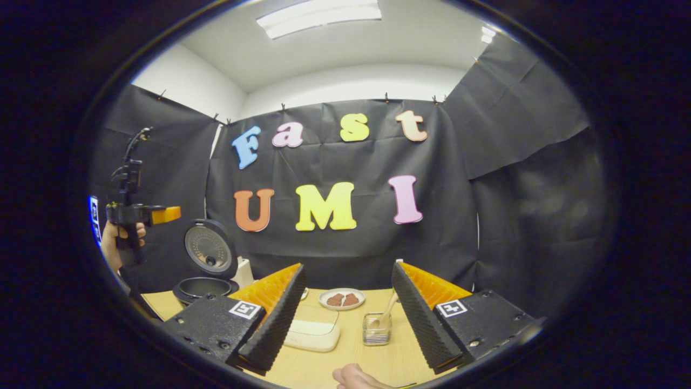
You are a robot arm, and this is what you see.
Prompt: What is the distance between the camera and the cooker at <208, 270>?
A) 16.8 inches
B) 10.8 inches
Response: A

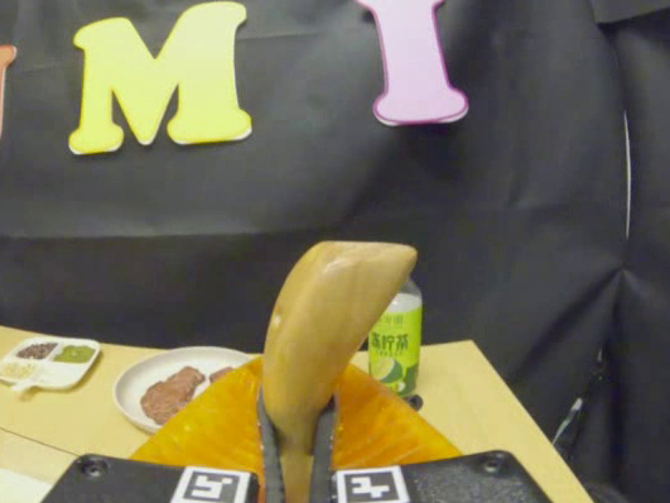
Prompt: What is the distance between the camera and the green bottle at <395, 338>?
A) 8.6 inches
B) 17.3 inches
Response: B

